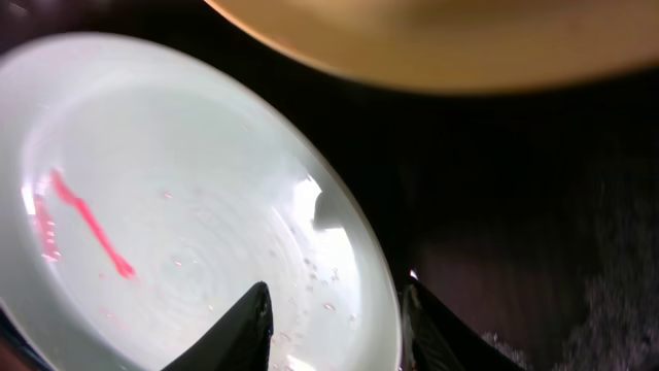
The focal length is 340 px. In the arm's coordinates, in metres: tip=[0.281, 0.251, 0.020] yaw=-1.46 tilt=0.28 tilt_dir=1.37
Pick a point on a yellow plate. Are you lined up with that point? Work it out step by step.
Yellow plate: at (454, 46)
Where the gripper would land: (342, 267)
Error right in the image ≈ 0.027 m
Error up in the image ≈ 0.069 m
Image right, in the arm's axes = (cos(yaw), sin(yaw)) = (cos(-1.46), sin(-1.46)) = (0.111, -0.994)
Image up, in the arm's axes = (-sin(yaw), cos(yaw)) = (0.994, 0.111)
Move = error right × image right + error up × image up = 0.027 × (0.111, -0.994) + 0.069 × (0.994, 0.111) = (0.072, -0.019) m
Target = tip + move = (0.281, 0.251) + (0.072, -0.019) = (0.353, 0.232) m
Length of the move = √(0.072² + (-0.019)²) = 0.074 m
Lined up (within 0.02 m)? 0.074 ≥ 0.02, so no
